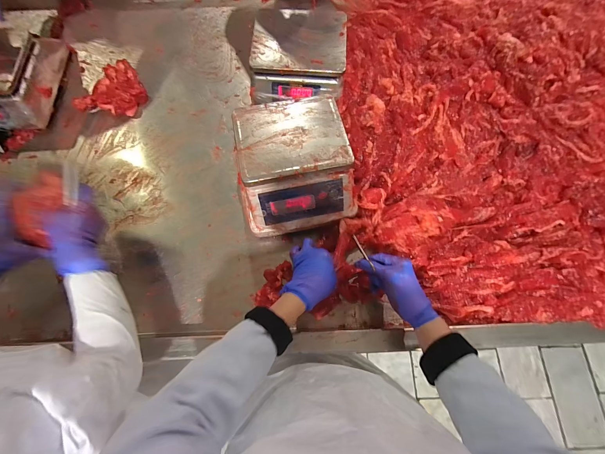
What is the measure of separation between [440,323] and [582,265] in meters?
0.317

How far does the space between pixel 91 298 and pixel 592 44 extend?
3.501ft

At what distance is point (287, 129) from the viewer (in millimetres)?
519

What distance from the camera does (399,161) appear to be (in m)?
0.589

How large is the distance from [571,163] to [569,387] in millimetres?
1227

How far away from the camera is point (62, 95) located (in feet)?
2.372

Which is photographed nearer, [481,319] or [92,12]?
[481,319]

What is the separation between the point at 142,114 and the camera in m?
0.714

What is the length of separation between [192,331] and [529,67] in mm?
875

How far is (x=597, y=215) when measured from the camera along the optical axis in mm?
520

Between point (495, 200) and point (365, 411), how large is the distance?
19.59 inches

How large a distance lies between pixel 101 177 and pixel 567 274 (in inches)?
39.37

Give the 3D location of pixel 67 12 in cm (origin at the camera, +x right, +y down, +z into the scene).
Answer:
(-69.7, -63.4, 80.6)

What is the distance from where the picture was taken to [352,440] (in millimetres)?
208

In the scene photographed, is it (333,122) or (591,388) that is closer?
(333,122)

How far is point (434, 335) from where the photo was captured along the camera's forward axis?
412 mm

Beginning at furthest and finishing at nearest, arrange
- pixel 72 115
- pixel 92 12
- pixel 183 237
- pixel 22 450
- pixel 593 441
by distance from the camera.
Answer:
pixel 593 441
pixel 92 12
pixel 72 115
pixel 183 237
pixel 22 450

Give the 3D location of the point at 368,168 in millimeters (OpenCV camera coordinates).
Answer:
(147, -130, 602)

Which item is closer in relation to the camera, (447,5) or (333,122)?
(333,122)

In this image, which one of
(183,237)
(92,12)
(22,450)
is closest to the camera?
(22,450)

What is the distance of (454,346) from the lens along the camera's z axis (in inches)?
15.81

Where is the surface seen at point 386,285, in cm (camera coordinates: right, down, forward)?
(14.3, 10.0, 46.7)

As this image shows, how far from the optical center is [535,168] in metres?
0.546
